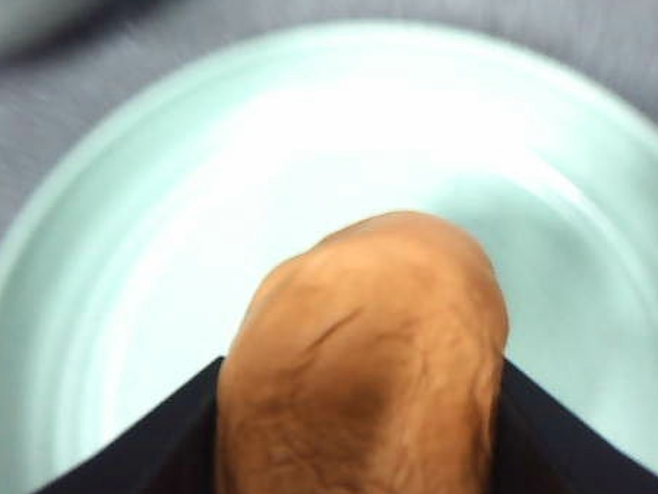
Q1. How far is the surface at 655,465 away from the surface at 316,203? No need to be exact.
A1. 11 centimeters

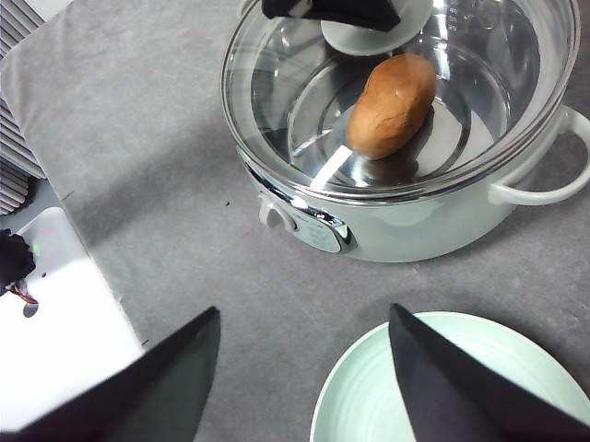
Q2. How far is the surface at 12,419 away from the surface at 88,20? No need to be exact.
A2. 55 centimeters

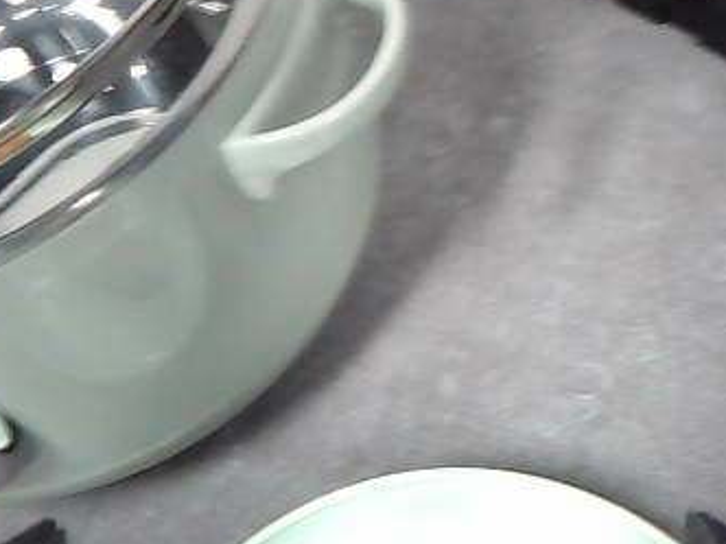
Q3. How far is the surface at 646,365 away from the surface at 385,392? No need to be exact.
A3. 9 centimeters

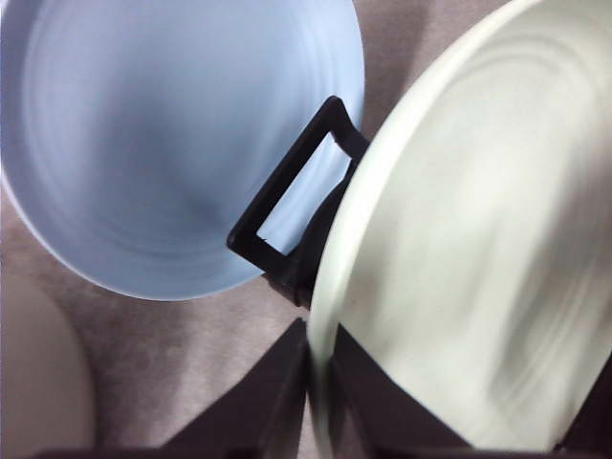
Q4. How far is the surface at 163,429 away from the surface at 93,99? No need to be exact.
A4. 21 centimeters

